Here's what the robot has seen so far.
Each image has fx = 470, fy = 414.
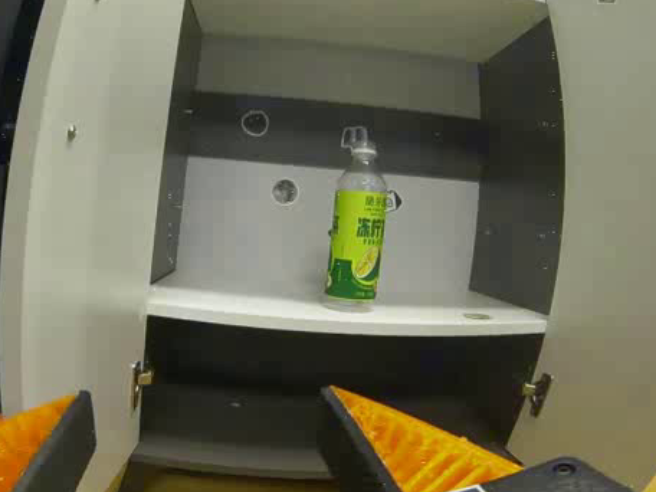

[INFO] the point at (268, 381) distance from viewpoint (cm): 70.0
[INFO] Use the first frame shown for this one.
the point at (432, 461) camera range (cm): 11.2
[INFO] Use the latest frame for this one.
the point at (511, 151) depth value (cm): 62.7
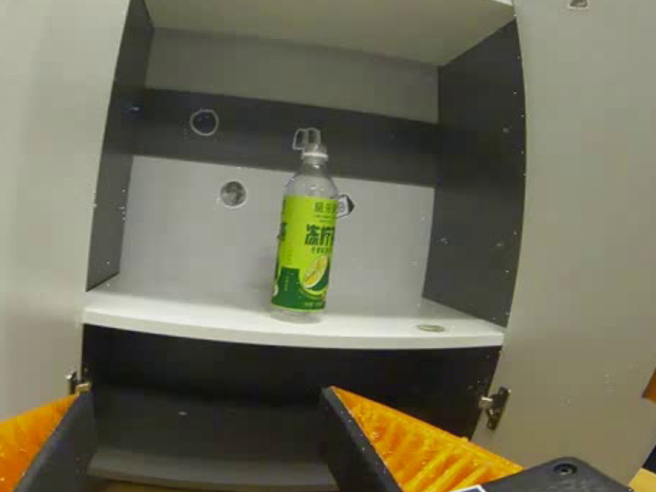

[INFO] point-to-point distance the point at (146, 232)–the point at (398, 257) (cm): 38.7
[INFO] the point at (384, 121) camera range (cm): 70.3
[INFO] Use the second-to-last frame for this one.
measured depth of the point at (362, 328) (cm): 44.8
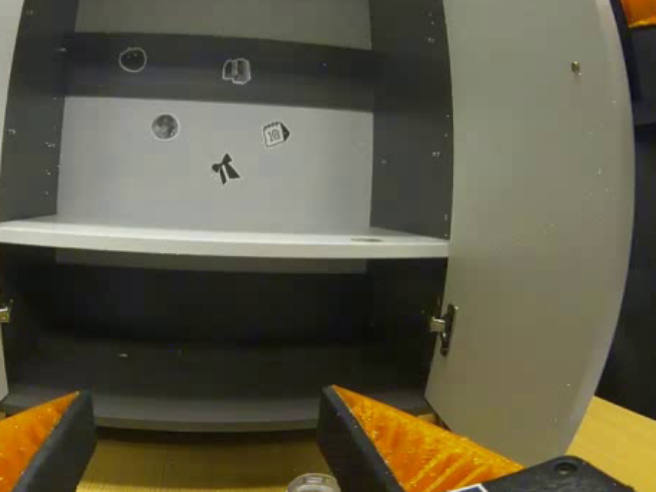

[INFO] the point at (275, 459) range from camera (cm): 54.9
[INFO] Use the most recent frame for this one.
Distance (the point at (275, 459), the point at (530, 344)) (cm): 37.4
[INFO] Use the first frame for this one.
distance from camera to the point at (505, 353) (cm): 57.6
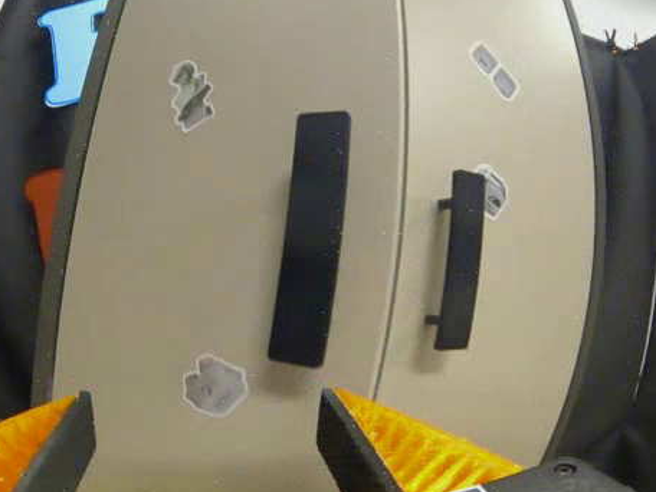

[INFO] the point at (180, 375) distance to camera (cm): 31.0
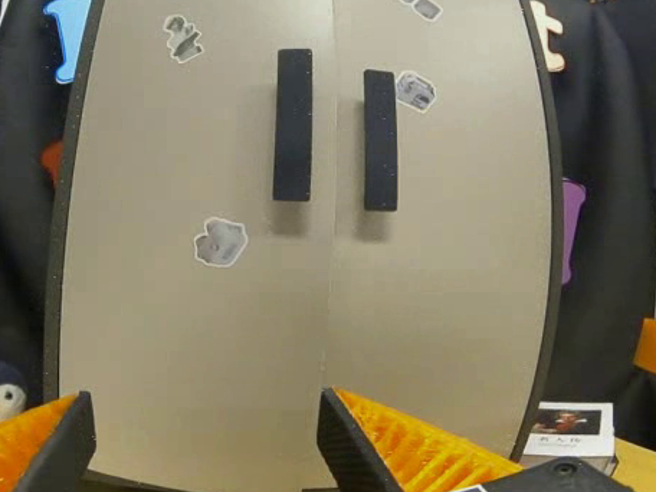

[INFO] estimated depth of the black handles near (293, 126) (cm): 36.7
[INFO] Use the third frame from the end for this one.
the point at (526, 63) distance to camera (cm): 33.7
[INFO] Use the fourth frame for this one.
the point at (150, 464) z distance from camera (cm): 30.4
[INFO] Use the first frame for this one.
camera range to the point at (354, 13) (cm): 56.5
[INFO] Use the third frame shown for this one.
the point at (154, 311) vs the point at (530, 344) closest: point at (530, 344)
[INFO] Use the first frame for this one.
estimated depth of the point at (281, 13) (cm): 57.1
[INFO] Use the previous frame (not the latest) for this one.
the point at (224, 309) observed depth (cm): 30.8
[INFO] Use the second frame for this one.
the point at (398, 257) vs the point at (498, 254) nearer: point at (498, 254)
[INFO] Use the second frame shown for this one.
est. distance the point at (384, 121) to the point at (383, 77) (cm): 8.3
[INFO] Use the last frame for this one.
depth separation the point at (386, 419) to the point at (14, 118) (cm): 80.9
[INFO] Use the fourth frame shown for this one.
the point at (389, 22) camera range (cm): 29.8
